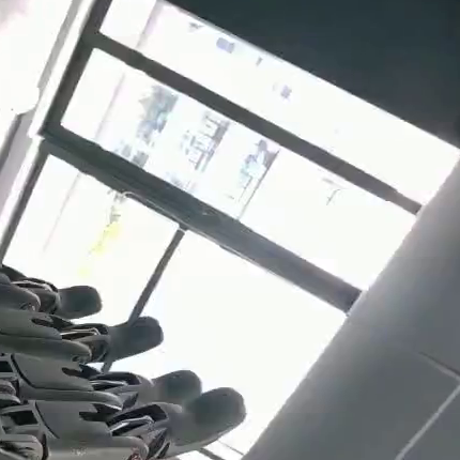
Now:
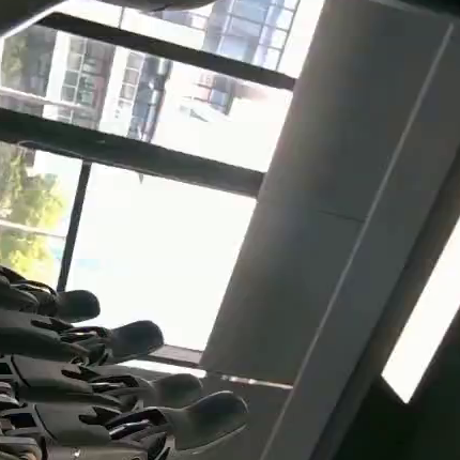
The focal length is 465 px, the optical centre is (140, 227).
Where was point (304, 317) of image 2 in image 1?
[367, 457]
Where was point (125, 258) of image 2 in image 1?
[192, 331]
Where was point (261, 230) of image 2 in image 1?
[344, 348]
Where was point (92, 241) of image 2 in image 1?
[164, 304]
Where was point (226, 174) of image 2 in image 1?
[320, 279]
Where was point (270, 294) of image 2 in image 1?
[334, 419]
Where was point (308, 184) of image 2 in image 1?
[408, 316]
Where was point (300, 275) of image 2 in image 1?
[373, 410]
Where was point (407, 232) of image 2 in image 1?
out of view
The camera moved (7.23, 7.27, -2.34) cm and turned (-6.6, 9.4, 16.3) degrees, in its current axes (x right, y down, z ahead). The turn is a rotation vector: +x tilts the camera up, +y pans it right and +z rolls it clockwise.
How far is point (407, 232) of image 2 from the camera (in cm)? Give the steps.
In image 1: out of view, so can't triangulate
Depth by eye ≈ 285.3 cm
